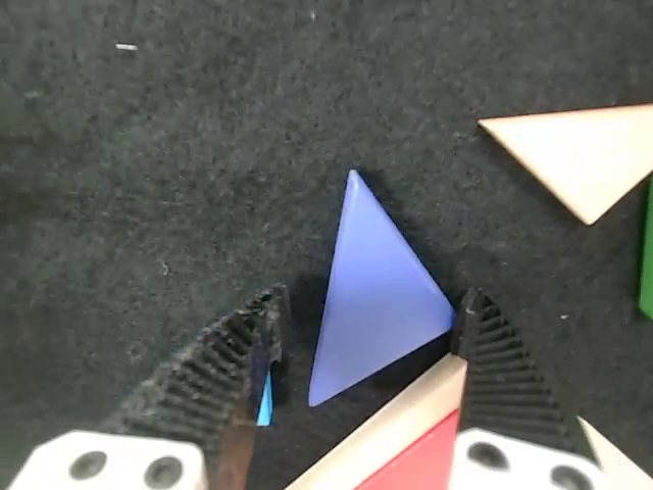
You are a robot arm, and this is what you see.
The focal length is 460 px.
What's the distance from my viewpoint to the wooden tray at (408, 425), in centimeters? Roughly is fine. 14 centimeters
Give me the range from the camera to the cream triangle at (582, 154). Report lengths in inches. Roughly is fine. 4 inches
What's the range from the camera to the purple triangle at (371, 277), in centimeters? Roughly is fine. 12 centimeters
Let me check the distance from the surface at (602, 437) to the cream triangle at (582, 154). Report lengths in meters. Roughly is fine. 0.09 meters
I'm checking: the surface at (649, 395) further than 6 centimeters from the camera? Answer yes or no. Yes
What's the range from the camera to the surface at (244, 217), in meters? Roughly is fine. 0.12 meters
